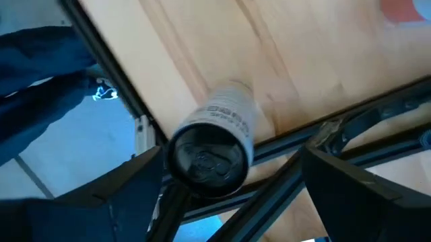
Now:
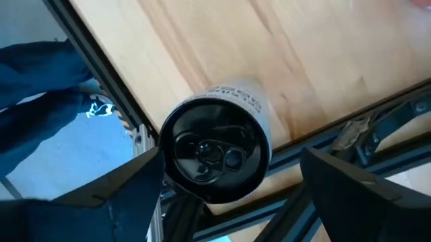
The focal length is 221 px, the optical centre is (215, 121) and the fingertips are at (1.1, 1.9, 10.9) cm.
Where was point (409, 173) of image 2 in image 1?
[376, 169]
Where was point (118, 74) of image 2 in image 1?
[123, 70]
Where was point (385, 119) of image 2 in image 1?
[354, 122]
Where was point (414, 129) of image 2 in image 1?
[381, 130]
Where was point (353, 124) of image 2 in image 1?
[327, 124]
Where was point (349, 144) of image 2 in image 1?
[319, 143]
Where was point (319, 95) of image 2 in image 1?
[302, 97]
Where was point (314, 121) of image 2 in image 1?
[296, 119]
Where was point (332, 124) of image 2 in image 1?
[310, 124]
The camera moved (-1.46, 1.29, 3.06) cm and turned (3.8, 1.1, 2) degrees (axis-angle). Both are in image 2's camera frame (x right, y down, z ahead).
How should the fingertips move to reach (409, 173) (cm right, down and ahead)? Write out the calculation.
Match in image 1: (376, 169)
Lens distortion: small
With the camera's turn undone = (376, 169) rotated by (-3.8, -1.1, -2) degrees = (374, 178)
Parallax in x = 374 - 409 = -35 px
Pixels from centre = 374 - 215 = 159 px
Depth = (focal length × move right - pixels from centre × move ahead) / parallax = (221 × (-1.46) - 159 × 3.06) / (-35) = (-322.66 - 486.54) / (-35) = -809.2 / (-35) = 23.1 cm
Right of the camera ≈ 20.6 cm
Down from the camera ≈ 5.5 cm
Offset = (right, down, depth) - fingertips = (20.6, 5.5, 23.1) - (1.1, 1.9, 10.9) = (19.5, 3.6, 12.2) cm
Between the fingers? no
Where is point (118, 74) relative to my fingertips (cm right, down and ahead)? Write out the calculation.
Match in image 1: (123, 70)
Lens distortion: small
With the camera's turn undone = (123, 70) rotated by (-3.8, -1.1, -2) degrees = (118, 88)
Parallax in y = 88 - 74 = 14 px
Pixels from centre = 88 - 121 = -33 px
Depth = (focal length × move down - pixels from centre × move ahead) / parallax = (221 × 1.29 - (-33) × 3.06) / 14 = (285.09 - (-100.98)) / 14 = 386.07 / 14 = 27.6 cm
Right of the camera ≈ -12.2 cm
Down from the camera ≈ -6.0 cm
Offset = (right, down, depth) - fingertips = (-12.2, -6.0, 27.6) - (1.1, 1.9, 10.9) = (-13.3, -7.9, 16.7) cm
Between the fingers? no
